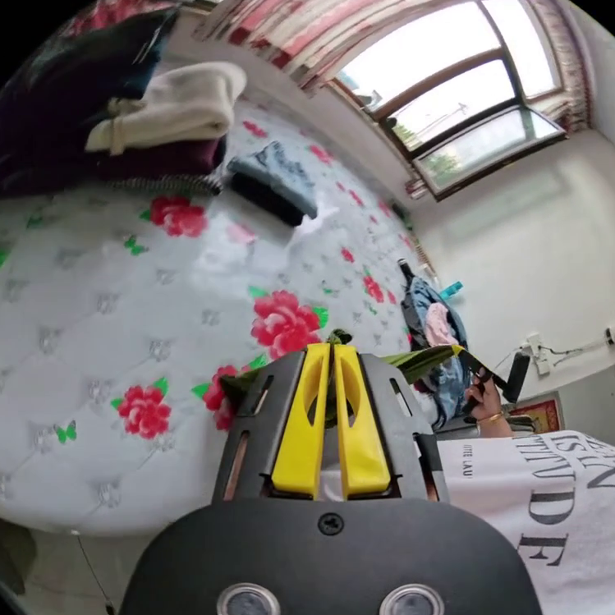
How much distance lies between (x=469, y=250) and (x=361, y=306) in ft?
5.440

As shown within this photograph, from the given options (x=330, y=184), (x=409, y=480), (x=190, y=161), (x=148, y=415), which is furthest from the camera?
(x=330, y=184)

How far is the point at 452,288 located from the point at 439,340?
0.983 metres

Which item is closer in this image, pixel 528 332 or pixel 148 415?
pixel 148 415

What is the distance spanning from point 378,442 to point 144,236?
521 millimetres

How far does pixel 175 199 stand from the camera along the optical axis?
0.485 meters

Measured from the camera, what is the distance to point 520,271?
4.460ft

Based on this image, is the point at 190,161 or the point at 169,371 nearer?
the point at 169,371

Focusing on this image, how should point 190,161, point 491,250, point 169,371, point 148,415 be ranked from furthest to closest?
1. point 491,250
2. point 190,161
3. point 169,371
4. point 148,415

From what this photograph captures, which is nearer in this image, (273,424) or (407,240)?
(273,424)

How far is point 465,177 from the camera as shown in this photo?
4.877ft

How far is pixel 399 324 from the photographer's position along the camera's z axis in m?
0.984

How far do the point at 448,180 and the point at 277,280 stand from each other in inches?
79.55

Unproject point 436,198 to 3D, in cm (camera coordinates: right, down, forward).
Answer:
(105.3, -97.1, 168.0)

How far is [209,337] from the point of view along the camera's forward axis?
15.95 inches

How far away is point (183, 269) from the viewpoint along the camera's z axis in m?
0.429

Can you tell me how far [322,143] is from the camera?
5.018 feet

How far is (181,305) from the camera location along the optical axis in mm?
396

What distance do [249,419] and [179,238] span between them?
0.493 metres

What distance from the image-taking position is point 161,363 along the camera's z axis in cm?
32.8

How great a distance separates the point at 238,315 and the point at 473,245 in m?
2.134

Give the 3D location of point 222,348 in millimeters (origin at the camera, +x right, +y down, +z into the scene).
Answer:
(-159, 71, 409)

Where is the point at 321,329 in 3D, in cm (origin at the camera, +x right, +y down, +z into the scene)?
(3.7, 5.8, 61.2)
